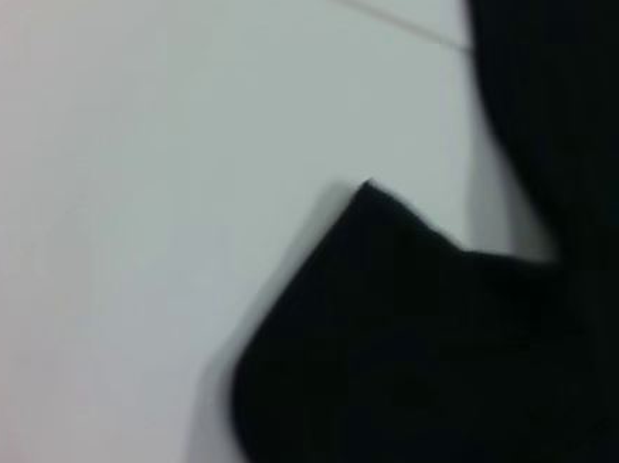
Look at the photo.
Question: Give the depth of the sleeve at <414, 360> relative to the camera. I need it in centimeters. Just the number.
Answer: 28.0

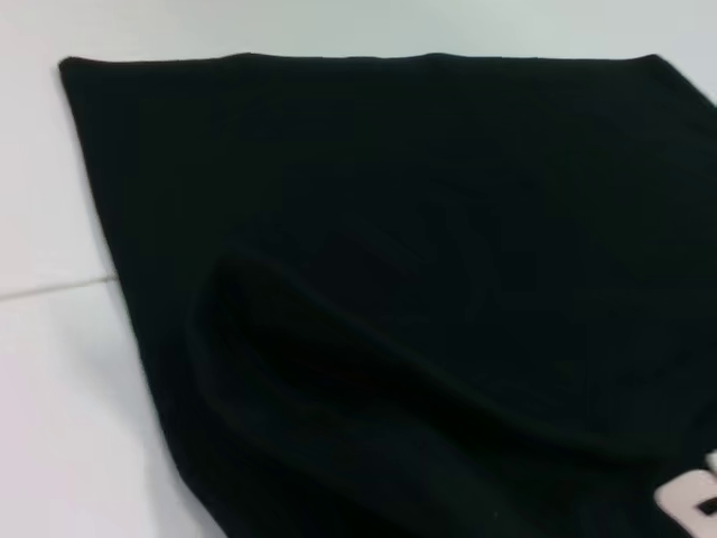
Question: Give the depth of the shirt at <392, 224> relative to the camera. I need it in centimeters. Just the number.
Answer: 37.4

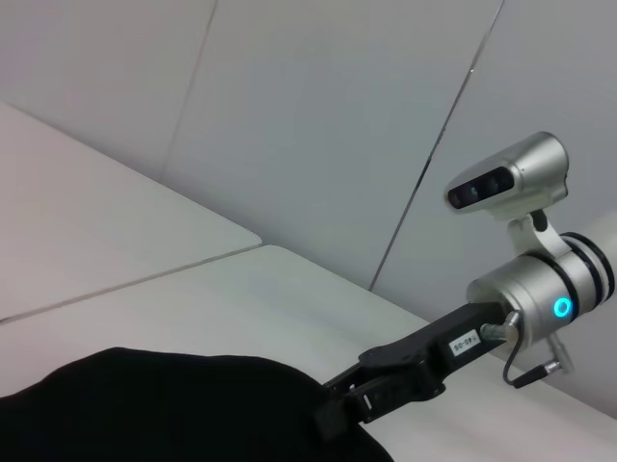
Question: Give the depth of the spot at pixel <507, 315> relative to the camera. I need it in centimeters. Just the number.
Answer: 42.7

